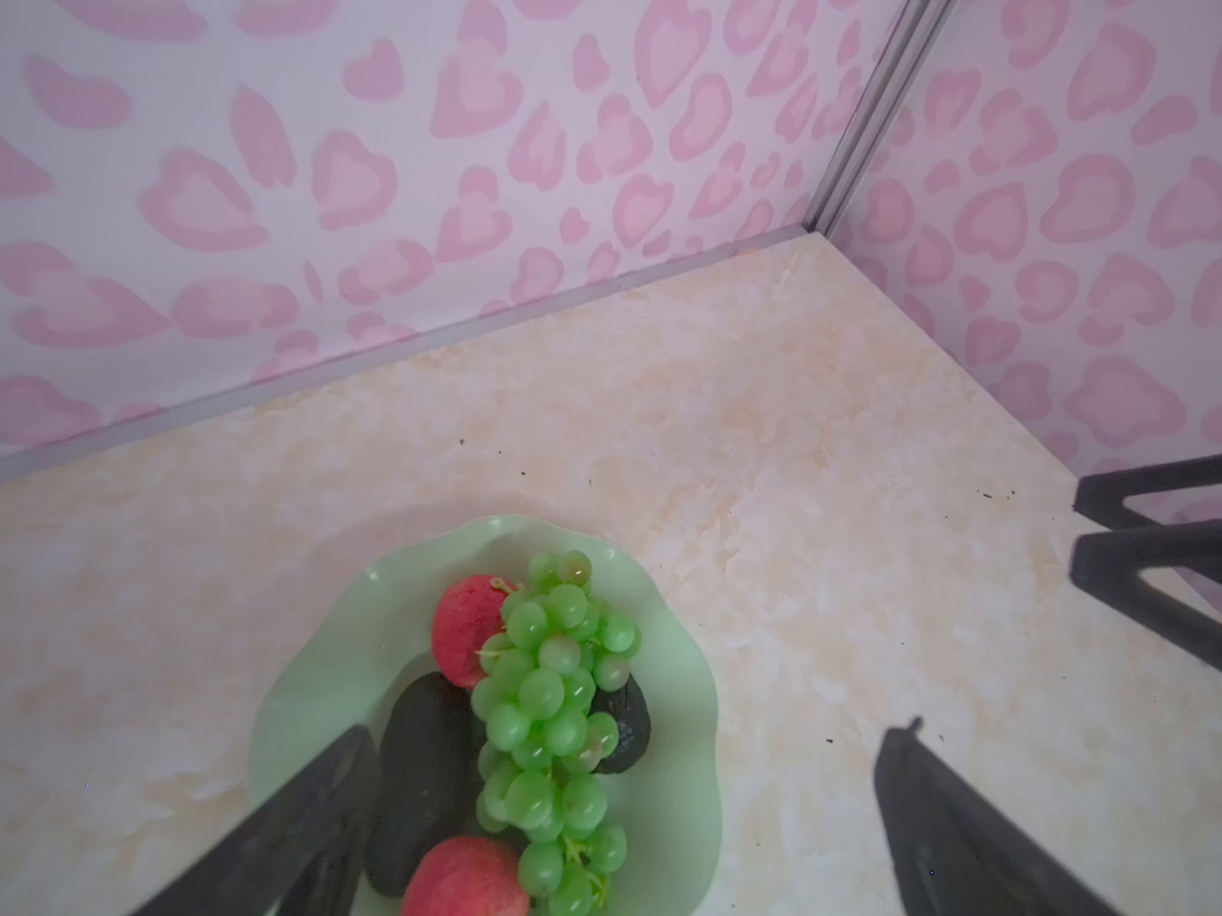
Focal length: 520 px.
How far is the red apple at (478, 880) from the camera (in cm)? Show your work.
True size ≈ 4.5 cm
Opposite edges: (411, 880), (518, 880)
Apparent size = 518 - 411 = 107 px
Distance = focal length × true size / apparent size = 520 × 4.5 / 107 = 21.9 cm
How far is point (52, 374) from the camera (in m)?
0.343
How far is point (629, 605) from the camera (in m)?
0.314
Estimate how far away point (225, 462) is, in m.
0.367
